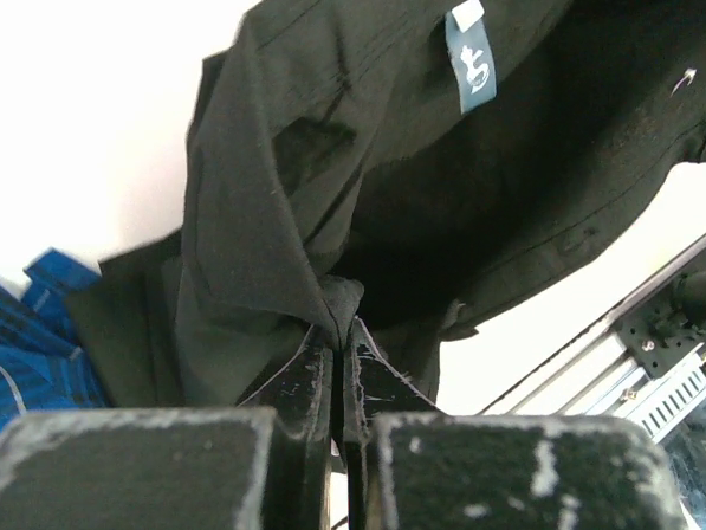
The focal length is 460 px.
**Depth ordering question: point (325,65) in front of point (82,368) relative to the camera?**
Yes.

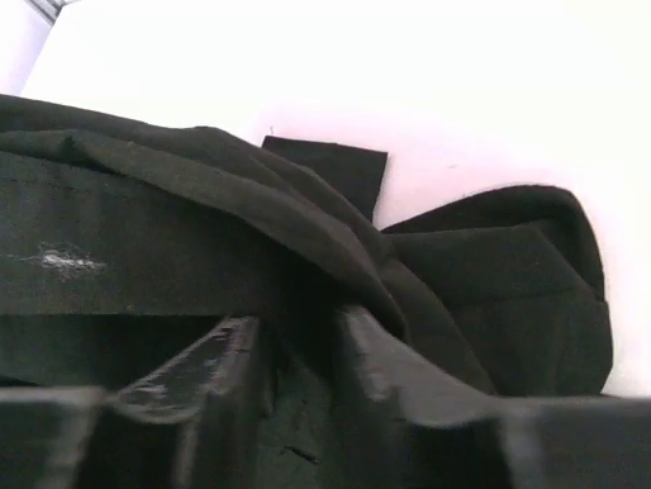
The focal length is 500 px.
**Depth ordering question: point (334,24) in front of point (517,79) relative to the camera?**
No.

